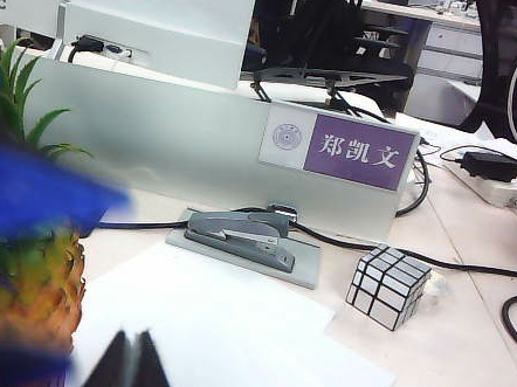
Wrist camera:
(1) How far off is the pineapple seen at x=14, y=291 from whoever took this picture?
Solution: 31.0 cm
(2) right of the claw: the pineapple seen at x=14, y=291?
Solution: no
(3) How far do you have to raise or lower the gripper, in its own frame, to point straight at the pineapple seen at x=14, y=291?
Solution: down by 15.9 cm
